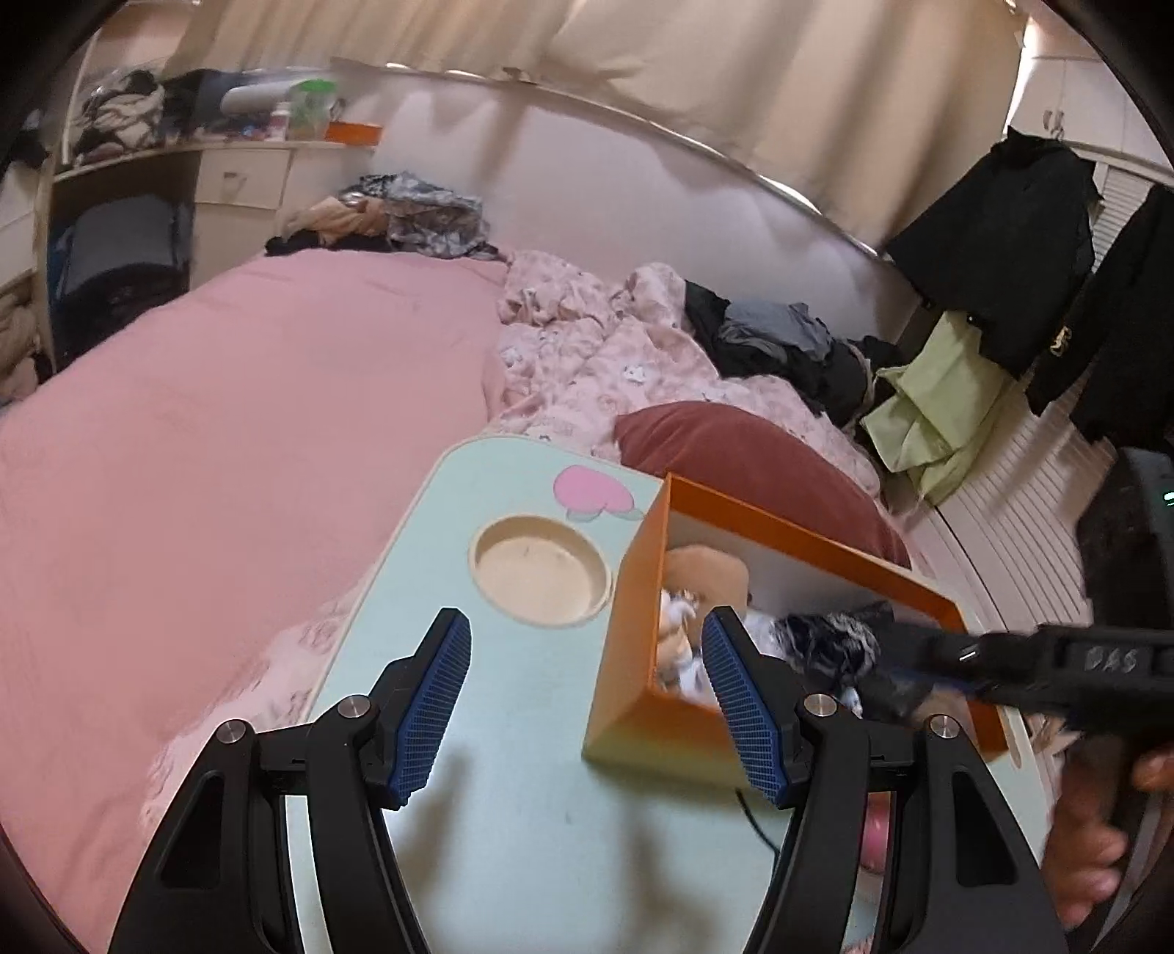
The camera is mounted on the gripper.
For the pale green lap table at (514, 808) versus the pink heart sticker, closer to the camera is the pale green lap table.
The real width of the pink heart sticker is roughly 60mm.
The dark red pillow has a depth from the camera of 382mm.
